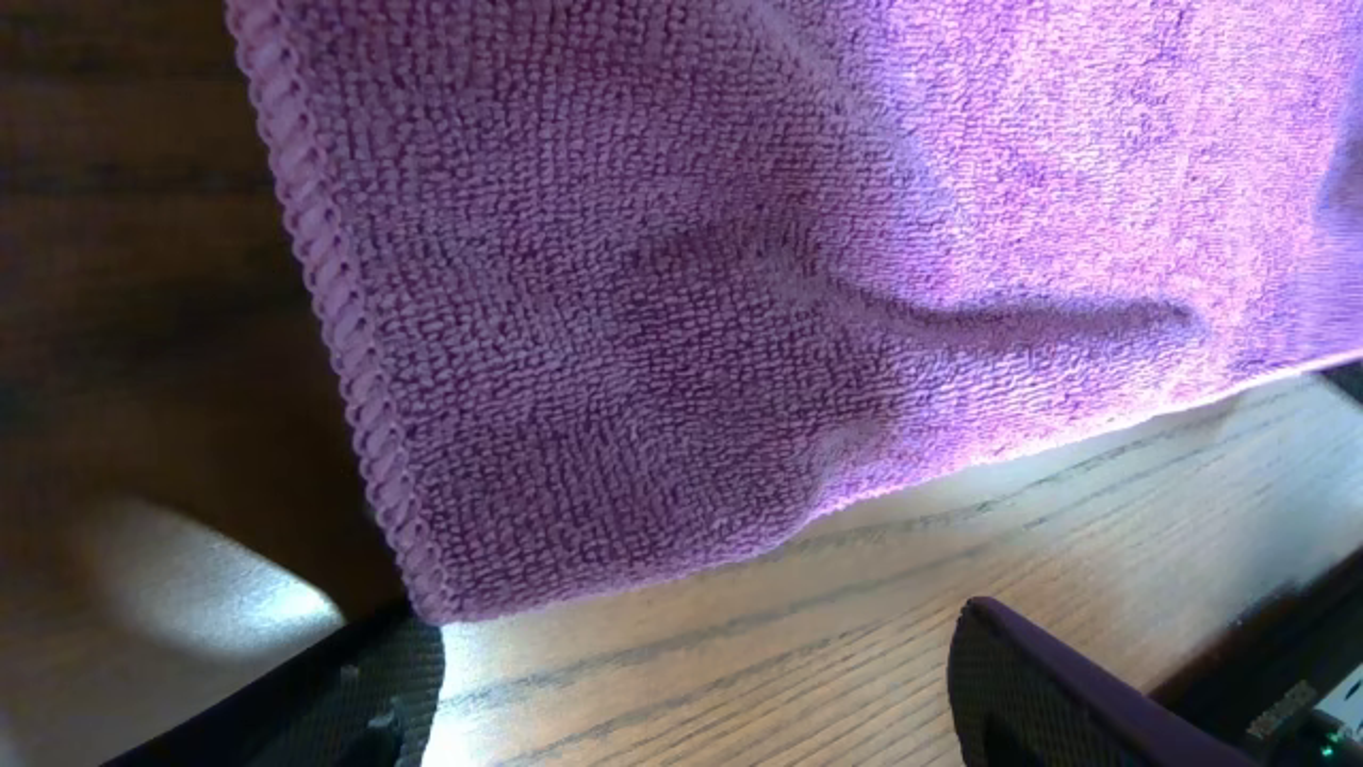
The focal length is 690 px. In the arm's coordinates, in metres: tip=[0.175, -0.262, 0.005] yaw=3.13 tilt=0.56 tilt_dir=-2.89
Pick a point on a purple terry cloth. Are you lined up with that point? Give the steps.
Purple terry cloth: at (759, 256)
Going straight down, the gripper lands at: (659, 605)
Offset right in the picture ≈ 0.020 m
Offset up in the picture ≈ 0.047 m
Picture right, in the arm's axes = (cos(yaw), sin(yaw)) = (cos(3.13), sin(3.13)) = (-1.000, 0.012)
Picture up, in the arm's axes = (-sin(yaw), cos(yaw)) = (-0.012, -1.000)
Move = offset right × picture right + offset up × picture up = 0.020 × (-1.000, 0.012) + 0.047 × (-0.012, -1.000) = (-0.021, -0.047) m
Target = tip + move = (0.175, -0.262) + (-0.021, -0.047) = (0.154, -0.309) m
Distance to move = √((-0.021)² + (-0.047)²) = 0.051 m
Lined up (within 0.02 m)? 0.051 ≥ 0.02, so no
